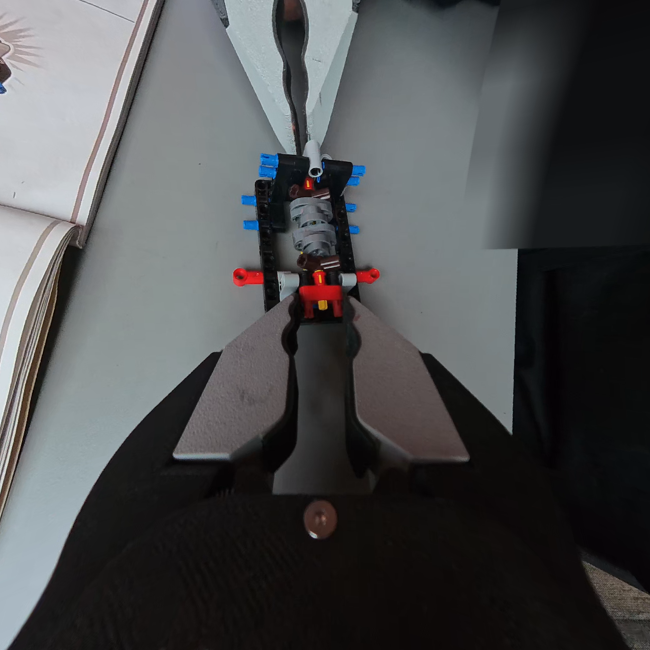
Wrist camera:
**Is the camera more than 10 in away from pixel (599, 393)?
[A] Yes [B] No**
[B] No

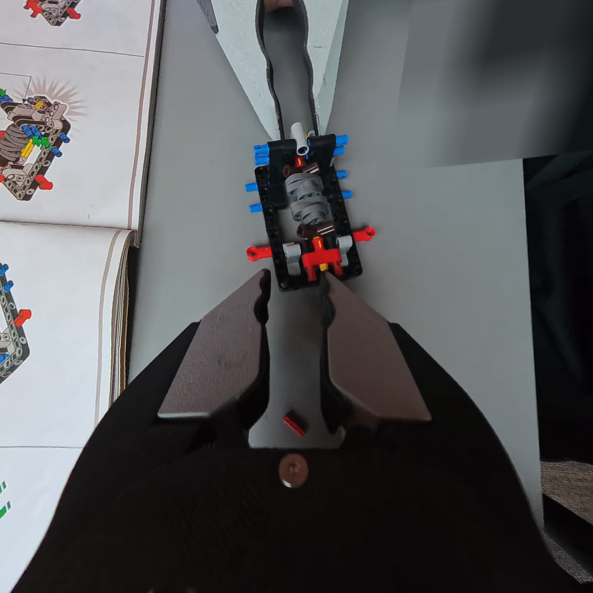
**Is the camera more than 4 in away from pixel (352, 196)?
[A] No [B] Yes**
[B] Yes

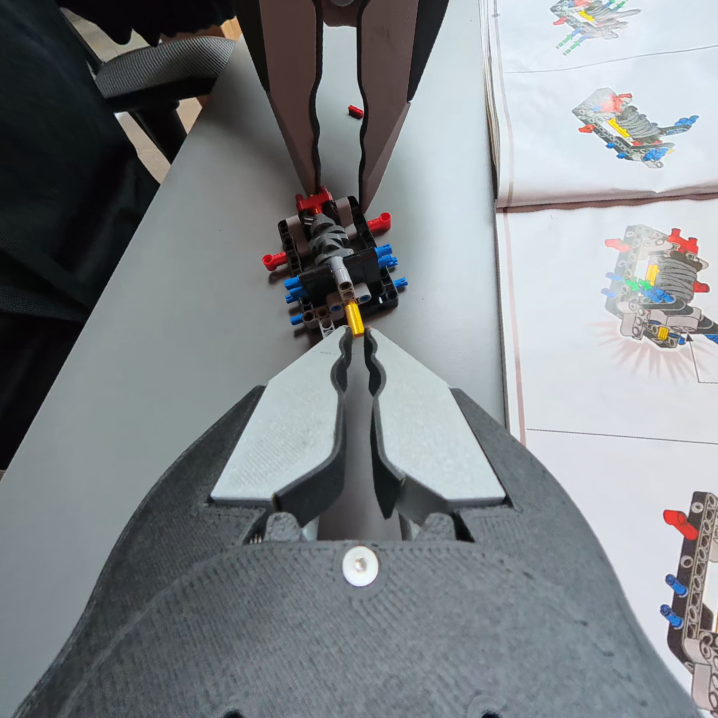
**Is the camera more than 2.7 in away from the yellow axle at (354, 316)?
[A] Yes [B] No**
[A] Yes

